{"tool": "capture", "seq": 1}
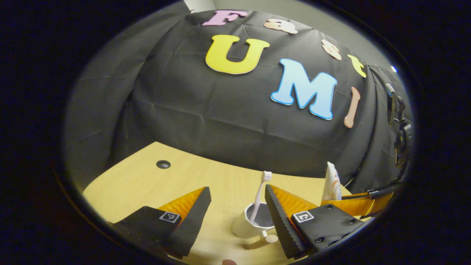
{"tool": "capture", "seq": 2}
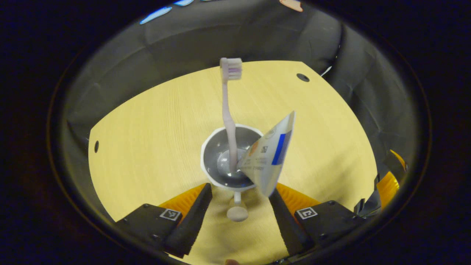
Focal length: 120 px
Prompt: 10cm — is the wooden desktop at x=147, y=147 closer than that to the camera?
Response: no

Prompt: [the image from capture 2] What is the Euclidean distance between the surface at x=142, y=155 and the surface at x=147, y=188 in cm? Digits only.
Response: 9.8

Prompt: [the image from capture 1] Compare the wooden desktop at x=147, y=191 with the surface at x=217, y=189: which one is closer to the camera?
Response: wooden desktop at x=147, y=191

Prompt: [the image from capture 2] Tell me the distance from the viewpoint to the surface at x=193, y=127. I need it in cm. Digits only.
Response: 26.1

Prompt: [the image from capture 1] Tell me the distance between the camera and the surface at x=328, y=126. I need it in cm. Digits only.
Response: 58.5

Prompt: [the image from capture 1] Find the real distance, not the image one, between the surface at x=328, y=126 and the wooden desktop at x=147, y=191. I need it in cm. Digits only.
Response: 96.2

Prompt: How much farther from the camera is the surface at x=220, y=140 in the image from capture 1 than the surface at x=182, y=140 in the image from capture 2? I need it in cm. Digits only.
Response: 38.4

